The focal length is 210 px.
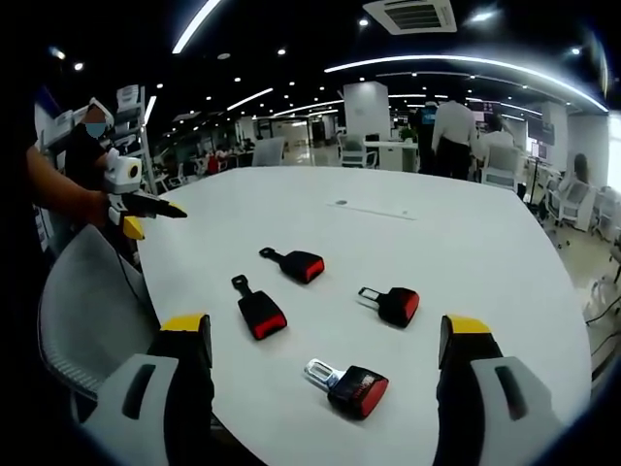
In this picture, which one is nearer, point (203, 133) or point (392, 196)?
point (392, 196)

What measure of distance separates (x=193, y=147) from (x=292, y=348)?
7.089m

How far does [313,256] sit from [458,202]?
1.867ft

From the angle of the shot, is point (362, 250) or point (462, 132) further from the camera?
point (462, 132)

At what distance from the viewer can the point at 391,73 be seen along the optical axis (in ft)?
13.271

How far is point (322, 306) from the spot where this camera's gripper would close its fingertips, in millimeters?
168

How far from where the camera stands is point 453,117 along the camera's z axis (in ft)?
5.742

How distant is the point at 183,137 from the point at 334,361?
728.9 centimetres

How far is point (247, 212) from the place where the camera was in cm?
70.0

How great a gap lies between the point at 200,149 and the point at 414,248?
701.4 cm

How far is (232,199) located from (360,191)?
0.572 m

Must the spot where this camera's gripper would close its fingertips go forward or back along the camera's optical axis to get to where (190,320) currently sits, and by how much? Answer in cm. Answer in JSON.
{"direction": "back", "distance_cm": 4.0}

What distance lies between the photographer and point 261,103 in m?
5.901

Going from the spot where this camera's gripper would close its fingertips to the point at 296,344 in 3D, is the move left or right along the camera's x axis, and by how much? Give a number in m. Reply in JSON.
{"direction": "left", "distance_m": 0.029}

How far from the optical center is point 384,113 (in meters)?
4.553

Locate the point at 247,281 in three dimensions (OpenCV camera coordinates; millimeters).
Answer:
(-125, 97, 352)

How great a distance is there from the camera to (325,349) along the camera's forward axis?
0.715ft

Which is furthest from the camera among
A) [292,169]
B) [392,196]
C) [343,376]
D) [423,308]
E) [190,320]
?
[292,169]

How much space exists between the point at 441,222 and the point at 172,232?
0.868 m

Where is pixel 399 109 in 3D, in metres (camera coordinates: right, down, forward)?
(2.672, -3.844, 5.437)

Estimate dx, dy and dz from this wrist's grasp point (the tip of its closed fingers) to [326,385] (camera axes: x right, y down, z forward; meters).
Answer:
(0.007, 0.106, 0.045)

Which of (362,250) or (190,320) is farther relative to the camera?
(362,250)

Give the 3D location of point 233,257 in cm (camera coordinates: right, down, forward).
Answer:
(-18.6, 6.6, 42.9)

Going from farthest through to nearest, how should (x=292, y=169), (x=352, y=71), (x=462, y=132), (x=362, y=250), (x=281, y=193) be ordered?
(x=352, y=71) > (x=462, y=132) > (x=292, y=169) > (x=281, y=193) > (x=362, y=250)

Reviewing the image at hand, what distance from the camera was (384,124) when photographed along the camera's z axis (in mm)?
4695

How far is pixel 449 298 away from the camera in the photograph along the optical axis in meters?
0.253

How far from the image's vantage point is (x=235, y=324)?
260 mm
